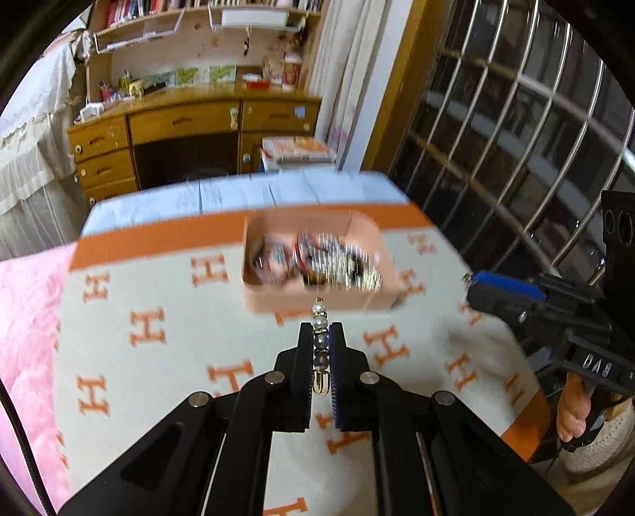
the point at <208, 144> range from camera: 103.0 cm
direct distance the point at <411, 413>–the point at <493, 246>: 70.9 cm
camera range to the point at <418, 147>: 77.8 cm
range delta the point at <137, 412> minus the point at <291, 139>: -71.7 cm
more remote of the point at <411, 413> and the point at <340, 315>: the point at <340, 315>
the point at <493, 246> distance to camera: 57.0 cm
